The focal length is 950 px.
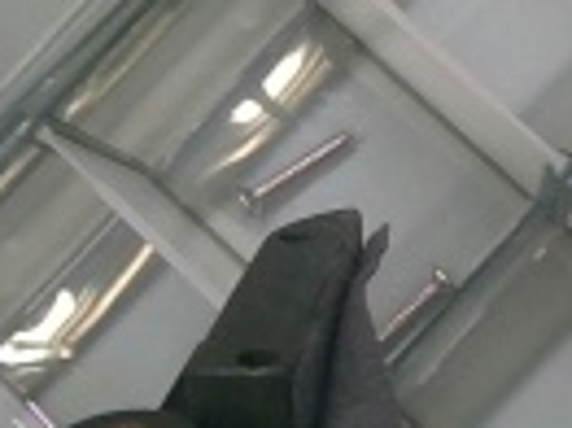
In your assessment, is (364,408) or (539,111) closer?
(364,408)

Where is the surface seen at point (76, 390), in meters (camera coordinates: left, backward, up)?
(0.039, -0.188, -0.034)

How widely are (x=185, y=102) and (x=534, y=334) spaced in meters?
0.080

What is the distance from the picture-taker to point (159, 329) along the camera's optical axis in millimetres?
186

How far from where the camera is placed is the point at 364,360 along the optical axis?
95 mm

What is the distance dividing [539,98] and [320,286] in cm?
10.2

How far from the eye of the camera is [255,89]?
18.8cm

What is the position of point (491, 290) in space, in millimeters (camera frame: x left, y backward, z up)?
(-38, -173, -14)

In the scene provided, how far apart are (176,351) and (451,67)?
0.259 feet

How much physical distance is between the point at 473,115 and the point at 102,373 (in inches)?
3.37

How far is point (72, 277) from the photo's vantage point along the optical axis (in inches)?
7.52

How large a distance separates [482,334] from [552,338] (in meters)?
0.013

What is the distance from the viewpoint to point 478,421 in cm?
17.1

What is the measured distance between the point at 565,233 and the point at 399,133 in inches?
1.45

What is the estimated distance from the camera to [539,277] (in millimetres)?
172

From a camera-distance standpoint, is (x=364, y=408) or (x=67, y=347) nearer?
(x=364, y=408)

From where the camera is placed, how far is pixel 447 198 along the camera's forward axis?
17.8 cm

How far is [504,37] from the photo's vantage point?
179 mm

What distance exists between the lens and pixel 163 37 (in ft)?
0.631

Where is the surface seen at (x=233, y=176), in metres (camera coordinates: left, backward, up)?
(0.009, -0.187, 0.007)
